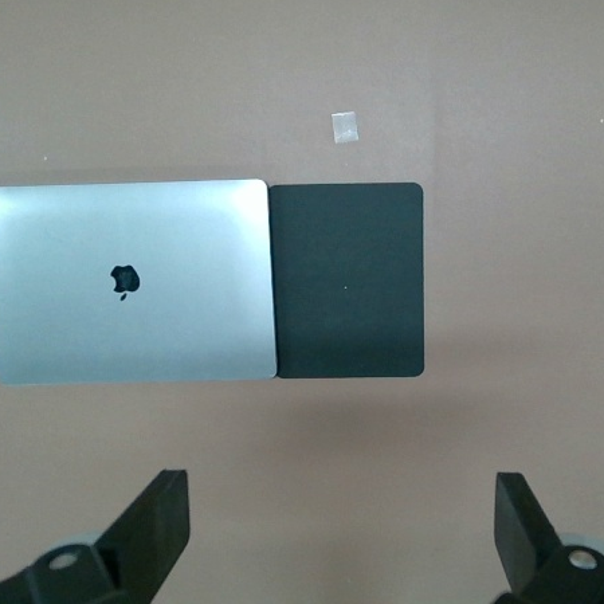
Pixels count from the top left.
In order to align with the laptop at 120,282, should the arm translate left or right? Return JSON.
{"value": "left"}
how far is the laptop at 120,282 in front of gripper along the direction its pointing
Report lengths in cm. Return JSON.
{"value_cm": 36.5}
